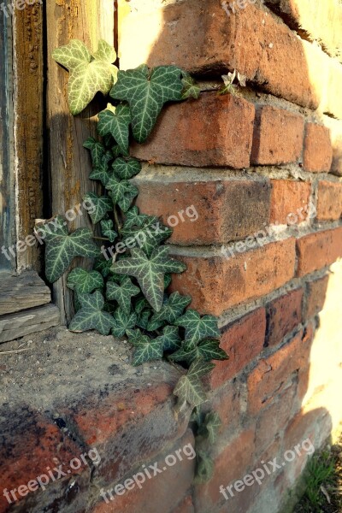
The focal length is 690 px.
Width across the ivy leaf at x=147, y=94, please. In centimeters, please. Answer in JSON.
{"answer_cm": 8.2}
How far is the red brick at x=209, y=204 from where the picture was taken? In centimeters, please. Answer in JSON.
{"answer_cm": 74.6}
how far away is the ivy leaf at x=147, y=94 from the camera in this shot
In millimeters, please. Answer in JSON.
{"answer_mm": 748}
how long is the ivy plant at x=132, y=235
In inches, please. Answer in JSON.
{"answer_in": 19.5}
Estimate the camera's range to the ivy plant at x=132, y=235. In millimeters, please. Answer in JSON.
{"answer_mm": 788}
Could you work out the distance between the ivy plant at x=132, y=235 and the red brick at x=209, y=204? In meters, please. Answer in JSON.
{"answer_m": 0.099}
